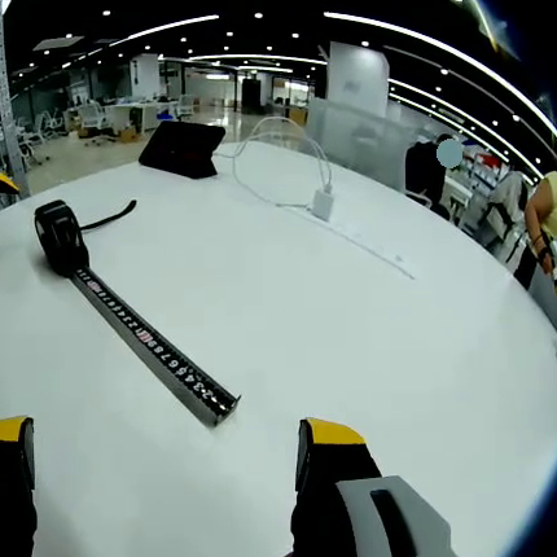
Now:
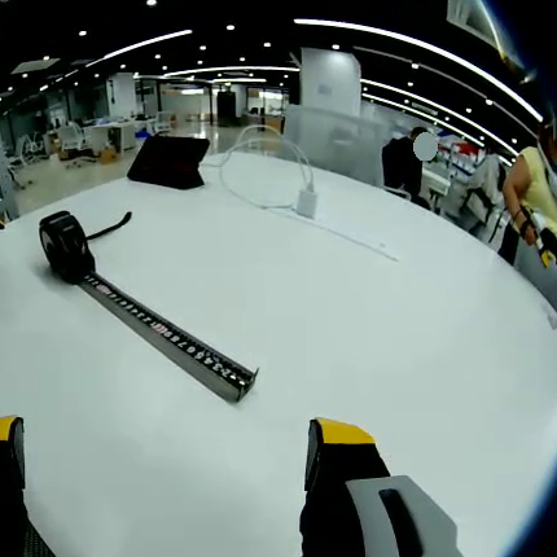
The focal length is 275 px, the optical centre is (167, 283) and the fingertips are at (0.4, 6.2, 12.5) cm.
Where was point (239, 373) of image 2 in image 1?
[220, 396]
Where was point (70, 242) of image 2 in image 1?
[62, 235]
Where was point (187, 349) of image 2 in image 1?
[169, 362]
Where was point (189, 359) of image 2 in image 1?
[170, 375]
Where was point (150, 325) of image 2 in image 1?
[136, 332]
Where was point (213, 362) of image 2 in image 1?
[194, 380]
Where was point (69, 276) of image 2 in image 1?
[61, 269]
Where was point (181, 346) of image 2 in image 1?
[164, 359]
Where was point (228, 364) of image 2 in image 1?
[210, 385]
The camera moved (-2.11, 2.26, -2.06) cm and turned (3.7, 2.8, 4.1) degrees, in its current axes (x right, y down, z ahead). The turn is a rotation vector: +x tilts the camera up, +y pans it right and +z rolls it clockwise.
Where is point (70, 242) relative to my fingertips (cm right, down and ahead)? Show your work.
Same point in image 1: (62, 235)
Lens distortion: small
Corrected for the turn = (62, 235) rotated by (-3.7, -2.8, -4.1) degrees = (45, 260)
Parallax in x = 45 − 70 = -25 px
Pixels from centre = 45 − 167 = -122 px
Depth = (focal length × move right − pixels from centre × move ahead) ÷ parallax = (275 × (-2.11) − (-122) × (-2.06)) ÷ (-25) = (-580.25 − 251.32) ÷ (-25) = -831.57 ÷ (-25) = 33.3 cm
Right of the camera ≈ -12.3 cm
Down from the camera ≈ -5.2 cm
From the fingertips = (right, down, depth) − fingertips = (-12.3, -5.2, 33.3) − (0.4, 6.2, 12.5) = (-12.7, -11.4, 20.8) cm
Is that point where the fingertips would close? no
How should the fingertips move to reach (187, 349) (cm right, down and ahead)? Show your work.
Same point in image 1: (169, 362)
Lens distortion: small
Corrected for the turn = (169, 362) rotated by (-3.7, -2.8, -4.1) degrees = (162, 382)
Parallax in y = 382 − 349 = 33 px
Pixels from centre = 382 − 283 = 99 px
Depth = (focal length × move down − pixels from centre × move ahead) ÷ parallax = (275 × 2.26 − 99 × (-2.06)) ÷ 33 = (621.5 − (-203.94)) ÷ 33 = 825.44 ÷ 33 = 25.0 cm
Right of the camera = (x − centre x) × depth ÷ focal length = (187 − 167) × 25.0 ÷ 275 = 1.8 cm
Down from the camera = (y − centre y) × depth ÷ focal length = (349 − 283) × 25.0 ÷ 275 = 6.0 cm
From the fingertips = (right, down, depth) − fingertips = (1.8, 6.0, 25.0) − (0.4, 6.2, 12.5) = (1.4, -0.2, 12.5) cm
Is that point where the fingertips would close? no
